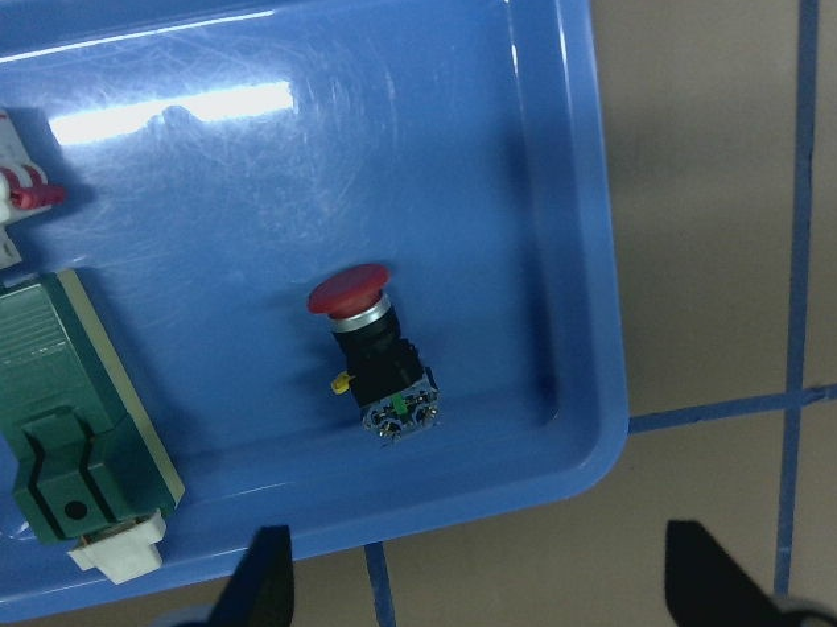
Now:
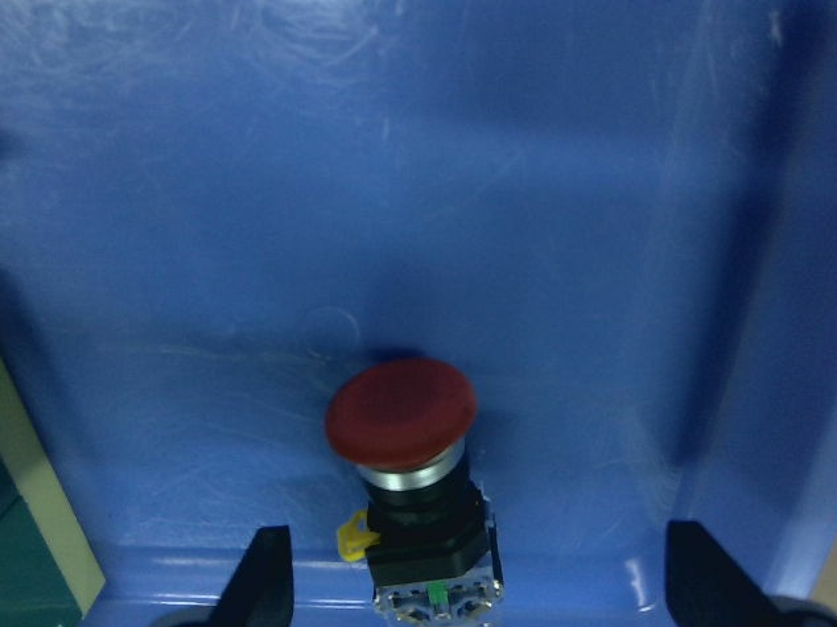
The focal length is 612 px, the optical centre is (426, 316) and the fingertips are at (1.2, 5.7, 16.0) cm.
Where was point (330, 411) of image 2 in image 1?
[309, 299]
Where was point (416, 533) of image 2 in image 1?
[376, 362]
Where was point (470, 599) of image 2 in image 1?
[421, 406]
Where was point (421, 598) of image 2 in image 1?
[391, 412]
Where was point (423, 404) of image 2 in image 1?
[360, 278]
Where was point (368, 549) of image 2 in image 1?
[350, 381]
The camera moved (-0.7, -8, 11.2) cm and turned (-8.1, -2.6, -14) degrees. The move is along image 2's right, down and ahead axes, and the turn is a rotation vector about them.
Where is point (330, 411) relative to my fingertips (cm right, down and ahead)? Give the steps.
Same point in image 1: (309, 299)
Lens distortion: small
With the camera's turn undone = (309, 299) rotated by (8.1, 2.6, 14) degrees = (354, 188)
Shift in y = 188 − 411 = -223 px
Pixels from centre = 188 − 316 = -128 px
Depth = (focal length × move down − pixels from centre × move ahead) / shift = (612 × (-8) − (-128) × 11.2) / (-223) = (-4896 − (-1433.6)) / (-223) = -3462.4 / (-223) = 15.5 cm
Right of the camera = (x − centre x) × depth / focal length = (330 − 426) × 15.5 / 612 = -2.4 cm
Down from the camera = (y − centre y) × depth / focal length = (411 − 316) × 15.5 / 612 = 2.4 cm
Offset = (right, down, depth) − fingertips = (-2.4, 2.4, 15.5) − (1.2, 5.7, 16.0) = (-3.6, -3.3, -0.5) cm
Is that point where the fingertips would close? no
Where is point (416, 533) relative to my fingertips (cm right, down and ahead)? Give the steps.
Same point in image 1: (376, 362)
Lens distortion: small
With the camera's turn undone = (376, 362) rotated by (8.1, 2.6, 14) degrees = (405, 266)
Shift in y = 266 − 533 = -267 px
Pixels from centre = 266 − 316 = -50 px
Depth = (focal length × move down − pixels from centre × move ahead) / shift = (612 × (-8) − (-50) × 11.2) / (-267) = (-4896 − (-560)) / (-267) = -4336 / (-267) = 16.2 cm
Right of the camera = (x − centre x) × depth / focal length = (416 − 426) × 16.2 / 612 = -0.3 cm
Down from the camera = (y − centre y) × depth / focal length = (533 − 316) × 16.2 / 612 = 5.7 cm
Offset = (right, down, depth) − fingertips = (-0.3, 5.7, 16.2) − (1.2, 5.7, 16.0) = (-1.5, 0.0, 0.2) cm
Is that point where the fingertips would close? yes
